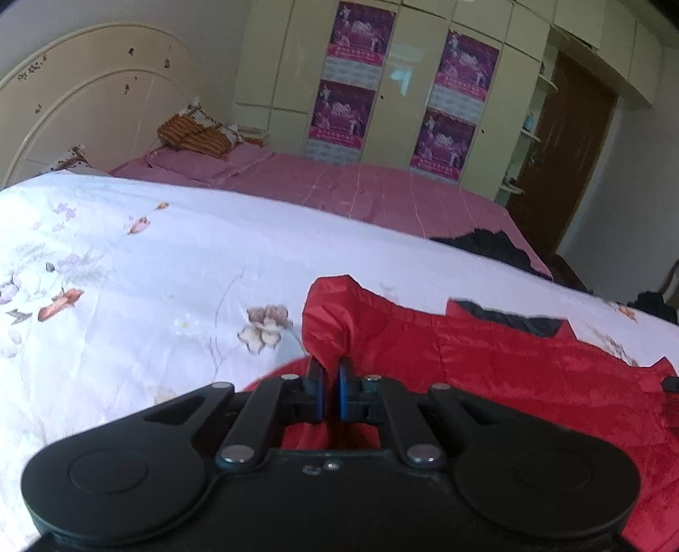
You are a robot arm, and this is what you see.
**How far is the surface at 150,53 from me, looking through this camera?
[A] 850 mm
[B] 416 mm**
A

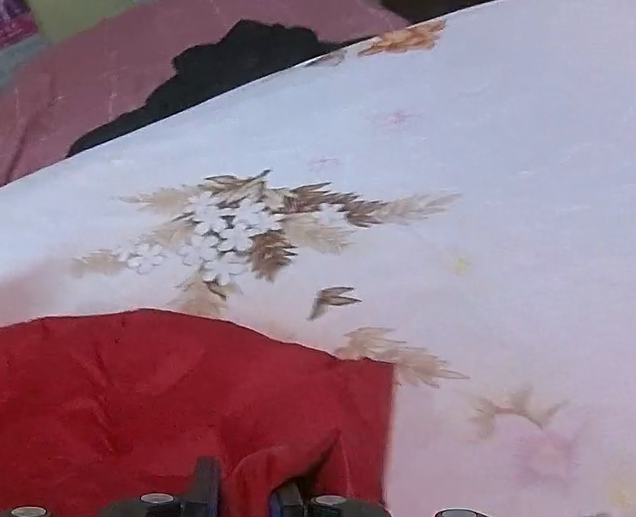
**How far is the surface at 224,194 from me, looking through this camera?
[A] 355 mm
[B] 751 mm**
A

